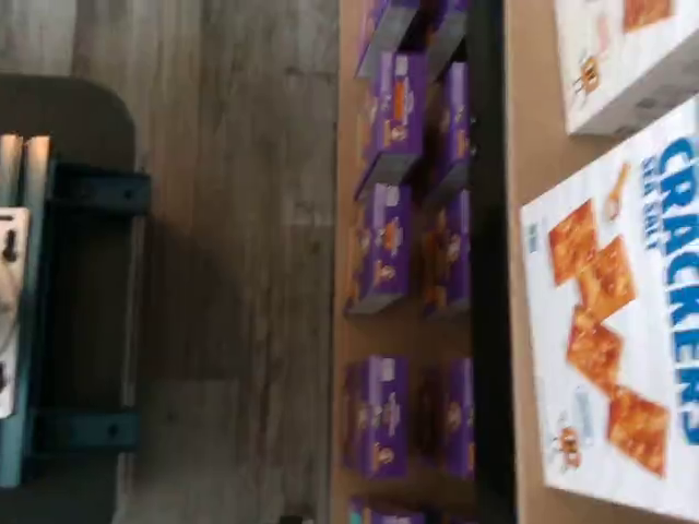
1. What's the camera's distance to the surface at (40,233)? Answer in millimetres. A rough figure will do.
623
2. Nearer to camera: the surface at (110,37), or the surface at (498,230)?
surface at (498,230)
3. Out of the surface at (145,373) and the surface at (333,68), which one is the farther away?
surface at (333,68)
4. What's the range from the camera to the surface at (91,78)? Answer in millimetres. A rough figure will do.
1068
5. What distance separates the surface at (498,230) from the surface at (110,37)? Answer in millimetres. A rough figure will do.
939
